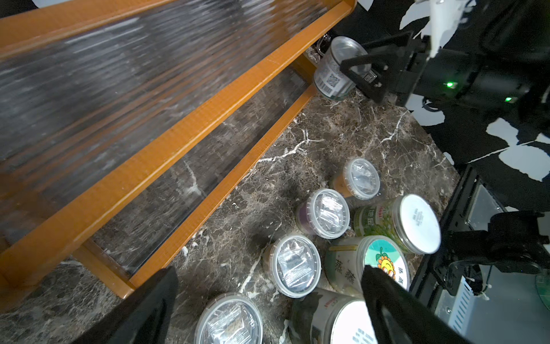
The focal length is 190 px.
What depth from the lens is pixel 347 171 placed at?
330 millimetres

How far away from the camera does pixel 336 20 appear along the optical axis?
292 mm

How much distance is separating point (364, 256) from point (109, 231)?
12.93 inches

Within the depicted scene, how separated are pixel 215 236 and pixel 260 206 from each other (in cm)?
8.2

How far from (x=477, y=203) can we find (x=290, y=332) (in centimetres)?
63.5

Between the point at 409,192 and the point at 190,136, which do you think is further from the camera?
the point at 409,192

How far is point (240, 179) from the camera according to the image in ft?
0.998

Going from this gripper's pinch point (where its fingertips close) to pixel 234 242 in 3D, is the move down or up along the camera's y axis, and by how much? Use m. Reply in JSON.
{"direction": "down", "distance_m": 0.055}

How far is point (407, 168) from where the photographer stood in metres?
0.489

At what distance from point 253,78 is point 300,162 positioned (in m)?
0.211

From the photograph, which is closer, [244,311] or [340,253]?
[244,311]

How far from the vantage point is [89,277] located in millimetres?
220

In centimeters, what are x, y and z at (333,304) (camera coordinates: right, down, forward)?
(7.4, 15.1, 22.5)

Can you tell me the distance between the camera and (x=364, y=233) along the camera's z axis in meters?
0.348

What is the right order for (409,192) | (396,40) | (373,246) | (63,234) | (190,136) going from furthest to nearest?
(409,192) → (396,40) → (373,246) → (190,136) → (63,234)

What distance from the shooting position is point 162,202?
0.269 meters

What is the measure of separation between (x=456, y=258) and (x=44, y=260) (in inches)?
24.73

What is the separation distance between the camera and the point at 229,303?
205mm

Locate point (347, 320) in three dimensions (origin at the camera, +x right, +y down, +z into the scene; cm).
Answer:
(8.4, 15.5, 20.7)

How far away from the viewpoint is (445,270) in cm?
40.5

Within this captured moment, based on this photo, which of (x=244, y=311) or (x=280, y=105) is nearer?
(x=244, y=311)

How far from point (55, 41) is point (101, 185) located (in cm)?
11.4

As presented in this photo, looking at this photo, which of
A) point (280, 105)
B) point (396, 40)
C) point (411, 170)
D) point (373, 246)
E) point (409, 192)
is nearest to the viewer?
point (373, 246)

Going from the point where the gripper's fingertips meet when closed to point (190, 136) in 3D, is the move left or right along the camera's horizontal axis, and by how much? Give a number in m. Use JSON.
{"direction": "left", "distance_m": 0.063}

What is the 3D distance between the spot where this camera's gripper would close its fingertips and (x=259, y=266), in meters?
0.212

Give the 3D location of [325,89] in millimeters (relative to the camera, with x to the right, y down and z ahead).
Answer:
(93, -122, 327)

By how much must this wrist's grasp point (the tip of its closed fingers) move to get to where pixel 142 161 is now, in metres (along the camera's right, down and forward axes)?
(-0.089, -0.054, 0.039)
